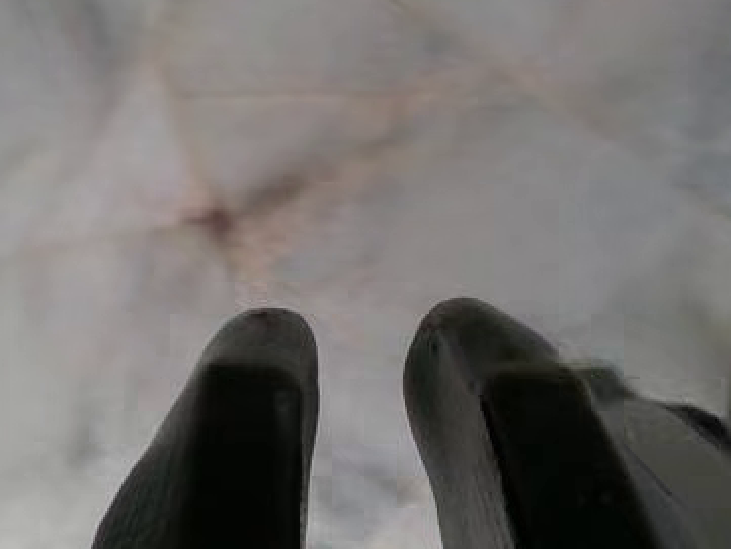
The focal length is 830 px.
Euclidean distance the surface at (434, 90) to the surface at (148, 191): 0.233 m
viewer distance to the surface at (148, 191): 0.640 m
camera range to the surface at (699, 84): 0.612 m
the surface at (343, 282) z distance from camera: 0.633 m
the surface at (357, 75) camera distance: 0.625 m
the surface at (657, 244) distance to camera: 0.621 m
